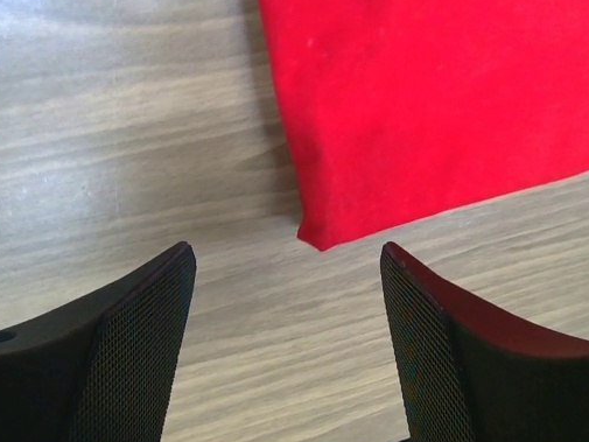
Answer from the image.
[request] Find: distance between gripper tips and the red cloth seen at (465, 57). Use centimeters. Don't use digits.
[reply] eleven centimetres
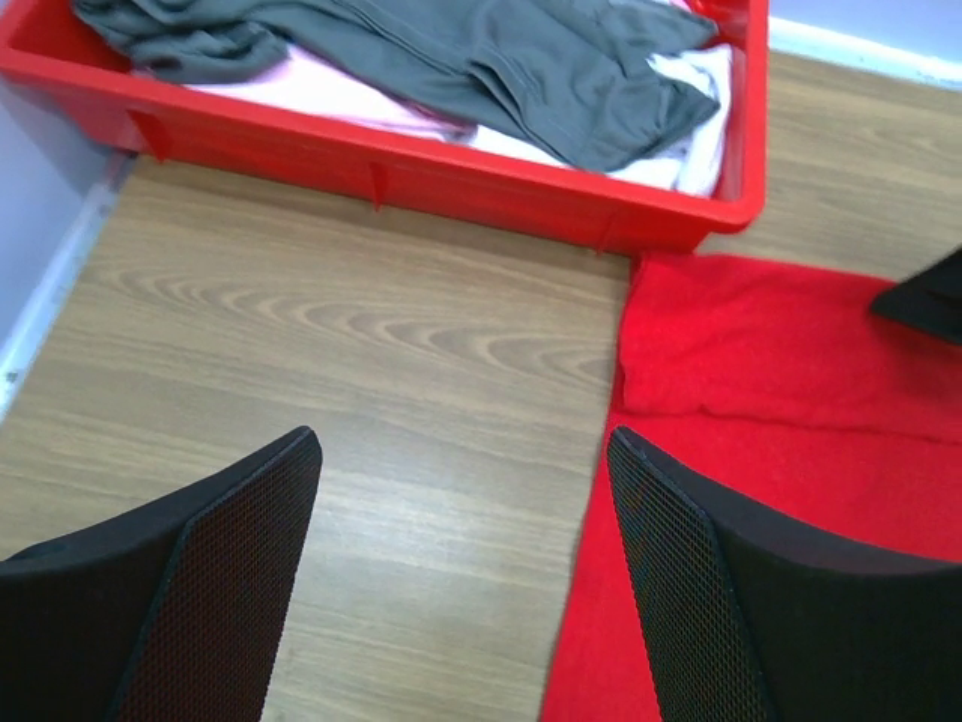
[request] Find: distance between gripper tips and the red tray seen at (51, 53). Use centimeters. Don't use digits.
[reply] thirty-nine centimetres
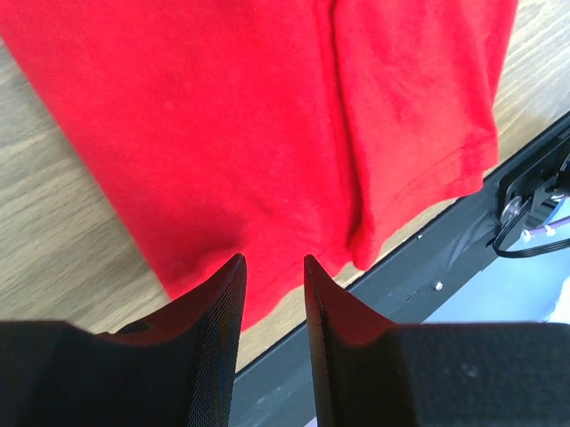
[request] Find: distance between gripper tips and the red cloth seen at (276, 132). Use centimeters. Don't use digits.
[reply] five centimetres
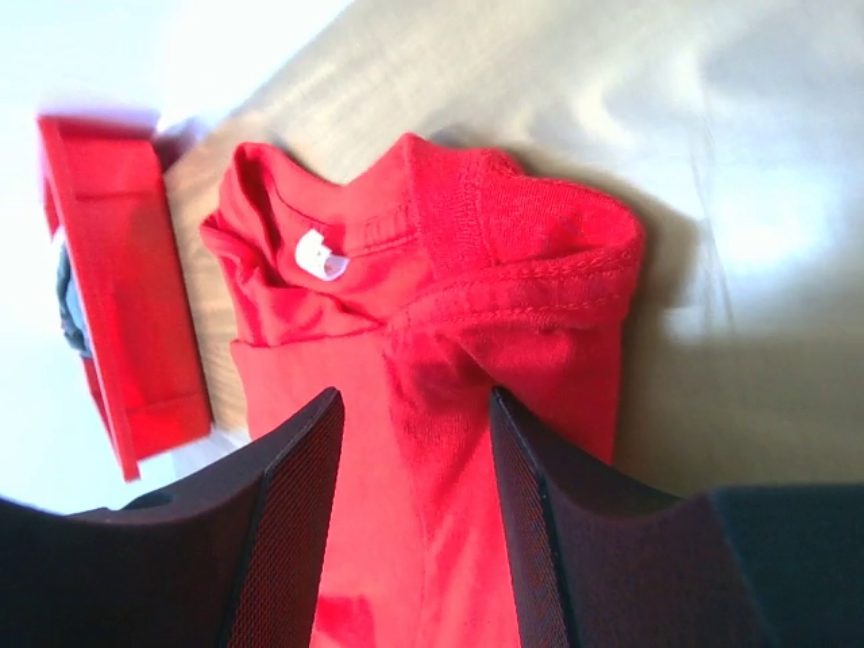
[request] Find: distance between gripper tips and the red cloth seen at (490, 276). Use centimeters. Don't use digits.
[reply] five centimetres
